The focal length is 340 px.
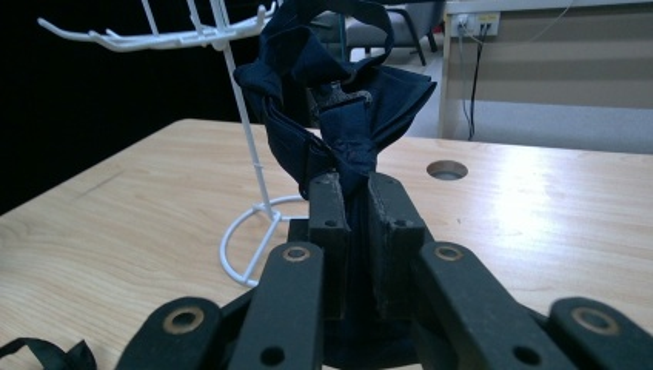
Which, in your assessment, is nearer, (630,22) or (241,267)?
(241,267)

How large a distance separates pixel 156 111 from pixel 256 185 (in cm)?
108.2

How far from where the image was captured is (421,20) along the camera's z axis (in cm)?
297.6

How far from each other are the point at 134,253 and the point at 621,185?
1.724 ft

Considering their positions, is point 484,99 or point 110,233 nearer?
point 110,233

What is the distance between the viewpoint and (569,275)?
271 mm

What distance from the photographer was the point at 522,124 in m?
1.776

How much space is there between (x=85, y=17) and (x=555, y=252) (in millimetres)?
1350

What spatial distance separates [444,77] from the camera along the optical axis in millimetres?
1408

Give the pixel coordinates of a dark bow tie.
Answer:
[339,99]

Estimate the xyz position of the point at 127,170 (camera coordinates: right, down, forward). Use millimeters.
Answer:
(-317, -23, 532)

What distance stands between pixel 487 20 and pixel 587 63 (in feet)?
1.232

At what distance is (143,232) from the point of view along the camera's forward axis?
0.388m

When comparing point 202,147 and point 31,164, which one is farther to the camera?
point 31,164

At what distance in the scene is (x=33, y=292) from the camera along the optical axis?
1.074 feet

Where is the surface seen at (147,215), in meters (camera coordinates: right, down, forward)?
(-0.223, 0.038, 0.416)

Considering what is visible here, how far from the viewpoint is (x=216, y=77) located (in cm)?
146.7

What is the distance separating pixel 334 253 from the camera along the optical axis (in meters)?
0.077
